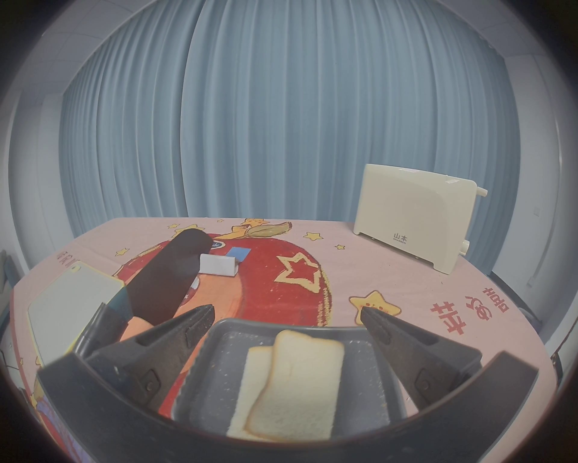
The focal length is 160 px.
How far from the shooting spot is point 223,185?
89.4 centimetres

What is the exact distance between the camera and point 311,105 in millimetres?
680

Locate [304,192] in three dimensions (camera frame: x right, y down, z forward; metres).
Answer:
(0.092, -0.223, 0.870)

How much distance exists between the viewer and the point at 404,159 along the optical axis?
2.453 ft

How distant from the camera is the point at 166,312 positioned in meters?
0.128

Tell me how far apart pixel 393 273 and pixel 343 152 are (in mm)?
776

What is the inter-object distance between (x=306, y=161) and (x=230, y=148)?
45.9 centimetres

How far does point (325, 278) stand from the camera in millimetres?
209

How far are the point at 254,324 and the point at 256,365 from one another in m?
0.039

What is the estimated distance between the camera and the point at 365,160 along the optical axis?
787 mm

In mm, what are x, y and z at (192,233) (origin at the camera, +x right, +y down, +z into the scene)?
(-132, 2, 196)

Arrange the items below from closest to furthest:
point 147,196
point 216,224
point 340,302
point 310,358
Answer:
point 310,358
point 340,302
point 216,224
point 147,196

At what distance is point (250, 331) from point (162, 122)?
1270 millimetres

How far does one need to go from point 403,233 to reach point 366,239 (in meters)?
0.084

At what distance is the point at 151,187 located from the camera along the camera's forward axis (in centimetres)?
90.5

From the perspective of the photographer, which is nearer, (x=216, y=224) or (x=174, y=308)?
(x=174, y=308)

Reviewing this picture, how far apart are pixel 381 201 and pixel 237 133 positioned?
2.819ft

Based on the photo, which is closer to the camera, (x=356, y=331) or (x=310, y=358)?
(x=310, y=358)

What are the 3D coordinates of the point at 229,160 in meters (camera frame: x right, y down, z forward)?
(-0.351, -0.425, 0.857)

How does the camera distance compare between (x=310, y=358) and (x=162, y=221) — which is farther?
(x=162, y=221)

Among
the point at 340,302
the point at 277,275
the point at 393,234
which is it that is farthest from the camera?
the point at 393,234

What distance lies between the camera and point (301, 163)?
2.657 ft

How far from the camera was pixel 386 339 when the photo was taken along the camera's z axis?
0.223ft
